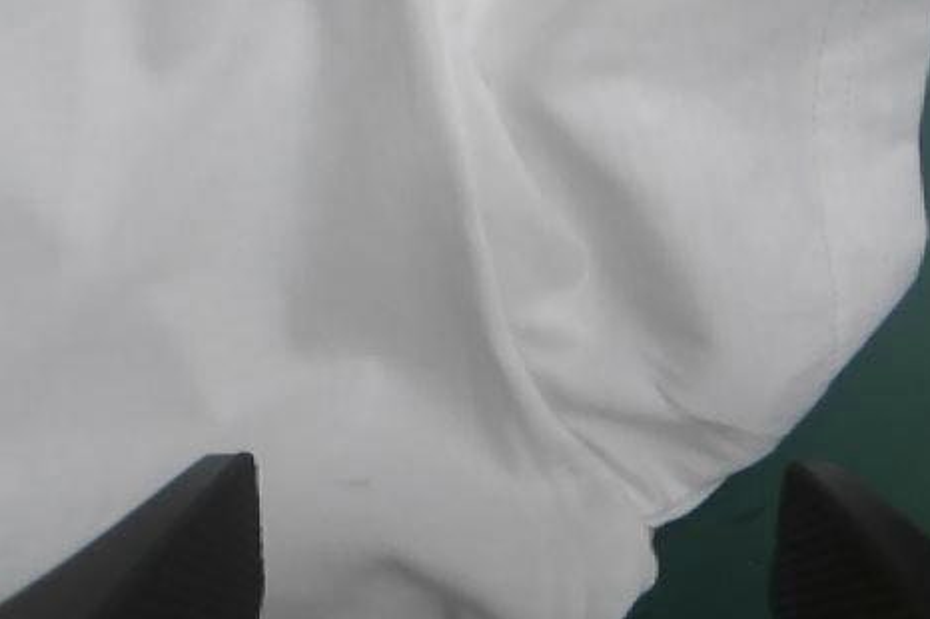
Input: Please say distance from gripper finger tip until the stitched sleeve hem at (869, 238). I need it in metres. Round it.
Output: 0.11 m.
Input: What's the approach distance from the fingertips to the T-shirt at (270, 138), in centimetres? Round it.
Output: 10 cm.
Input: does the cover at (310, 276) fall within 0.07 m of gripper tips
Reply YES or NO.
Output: NO.
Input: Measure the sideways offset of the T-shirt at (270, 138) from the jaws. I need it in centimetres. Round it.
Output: 5 cm to the left.
